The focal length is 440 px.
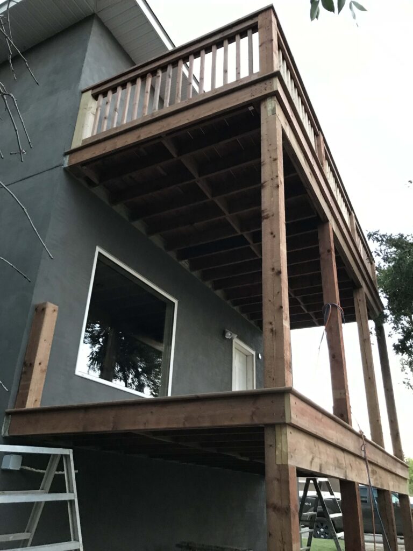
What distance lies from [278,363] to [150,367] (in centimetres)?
322

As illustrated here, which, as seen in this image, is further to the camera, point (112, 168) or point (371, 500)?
point (112, 168)

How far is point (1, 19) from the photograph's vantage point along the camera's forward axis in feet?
5.70

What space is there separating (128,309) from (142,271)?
0.55m

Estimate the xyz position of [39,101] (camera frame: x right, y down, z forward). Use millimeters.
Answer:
(-2236, -2330, 5934)

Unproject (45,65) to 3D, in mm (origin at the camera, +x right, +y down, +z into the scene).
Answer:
(-2284, -2988, 6305)

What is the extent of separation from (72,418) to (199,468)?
315 centimetres

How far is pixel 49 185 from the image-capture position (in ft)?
16.0

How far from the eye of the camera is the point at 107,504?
4.48 metres

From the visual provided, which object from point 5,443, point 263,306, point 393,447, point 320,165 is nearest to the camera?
point 263,306

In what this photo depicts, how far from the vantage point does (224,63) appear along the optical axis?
4.31 meters

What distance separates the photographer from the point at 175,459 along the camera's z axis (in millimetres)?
5402

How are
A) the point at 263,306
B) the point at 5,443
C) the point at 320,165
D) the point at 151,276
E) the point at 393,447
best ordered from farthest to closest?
the point at 393,447 → the point at 151,276 → the point at 320,165 → the point at 5,443 → the point at 263,306

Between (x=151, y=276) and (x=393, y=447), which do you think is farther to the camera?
(x=393, y=447)

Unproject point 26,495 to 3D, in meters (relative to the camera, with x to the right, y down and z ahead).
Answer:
(-1.24, 1.51, 3.05)

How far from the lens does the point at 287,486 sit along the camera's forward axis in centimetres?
248

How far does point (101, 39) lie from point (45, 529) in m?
6.16

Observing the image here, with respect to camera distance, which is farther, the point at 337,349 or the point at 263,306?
the point at 337,349

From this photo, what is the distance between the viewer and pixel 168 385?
584 cm

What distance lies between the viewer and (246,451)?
453 cm

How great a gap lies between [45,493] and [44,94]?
16.2 ft

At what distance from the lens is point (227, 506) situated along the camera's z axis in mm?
6566

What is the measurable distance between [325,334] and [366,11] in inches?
137
